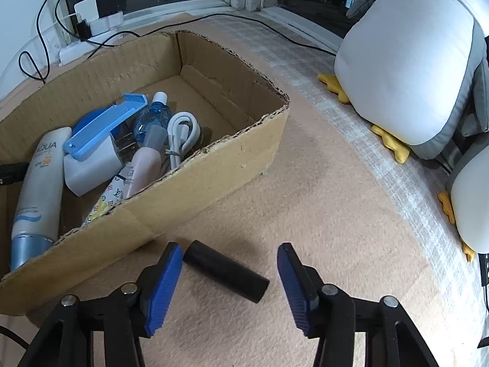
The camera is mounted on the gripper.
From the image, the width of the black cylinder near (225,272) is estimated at 0.6 inches.
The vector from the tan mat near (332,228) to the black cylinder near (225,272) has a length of 3.4 inches.
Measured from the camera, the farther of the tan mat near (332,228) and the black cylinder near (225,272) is the tan mat.
